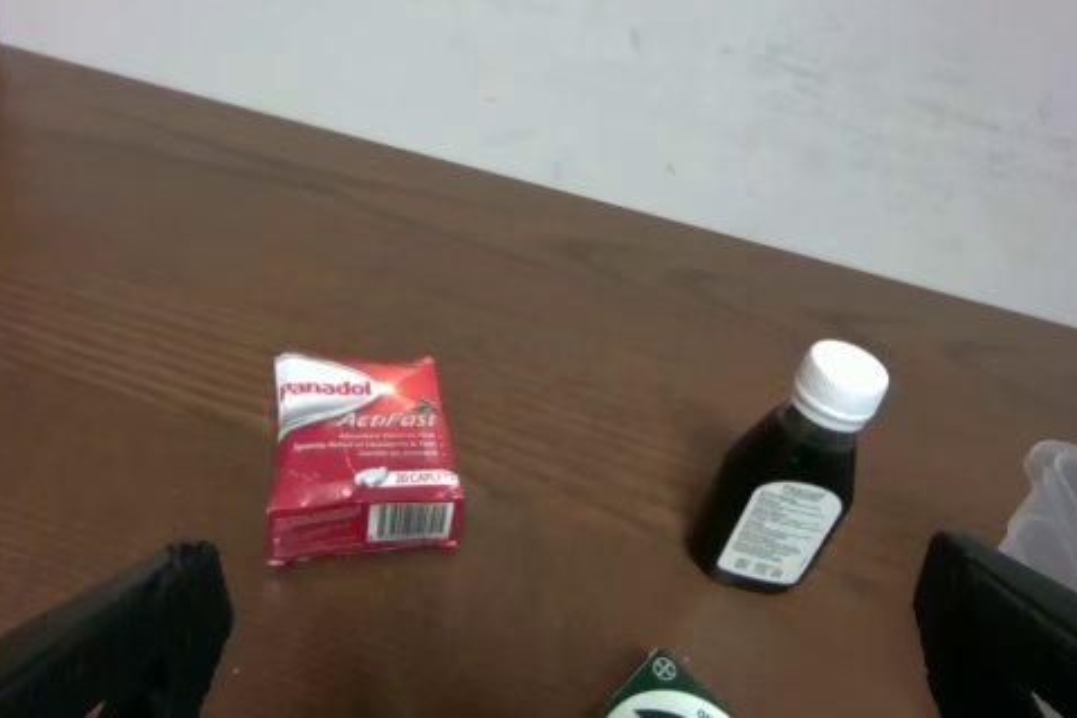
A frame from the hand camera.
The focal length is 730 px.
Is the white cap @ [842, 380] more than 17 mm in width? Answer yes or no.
Yes
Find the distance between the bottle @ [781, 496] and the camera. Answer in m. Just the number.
0.277
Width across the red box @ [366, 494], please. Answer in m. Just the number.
0.064
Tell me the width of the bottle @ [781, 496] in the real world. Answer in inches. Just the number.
1.8
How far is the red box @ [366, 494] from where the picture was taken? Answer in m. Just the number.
0.265
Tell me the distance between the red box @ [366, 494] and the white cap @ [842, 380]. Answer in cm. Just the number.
17.5
